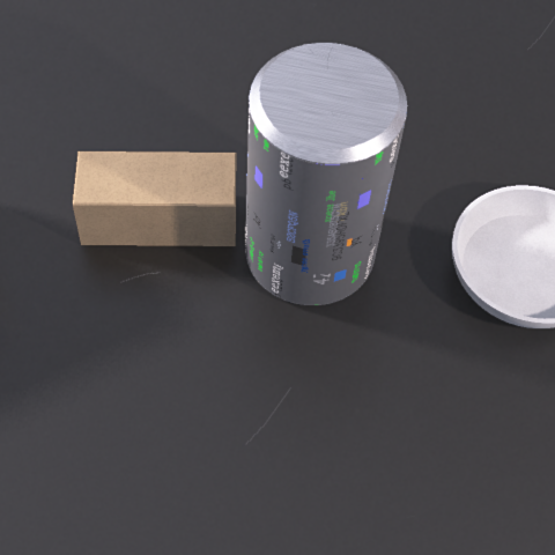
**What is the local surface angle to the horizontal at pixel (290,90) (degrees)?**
about 0 degrees

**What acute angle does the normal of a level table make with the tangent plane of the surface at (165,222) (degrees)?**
about 0 degrees

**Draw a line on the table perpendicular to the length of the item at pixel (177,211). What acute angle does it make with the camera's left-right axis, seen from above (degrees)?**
about 85 degrees

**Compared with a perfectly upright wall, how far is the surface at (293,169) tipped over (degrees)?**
about 0 degrees

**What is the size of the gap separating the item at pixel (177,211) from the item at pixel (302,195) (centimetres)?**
about 0.5 centimeters

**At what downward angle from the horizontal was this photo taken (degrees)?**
about 58 degrees

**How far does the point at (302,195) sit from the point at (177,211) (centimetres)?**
about 9.1 centimeters

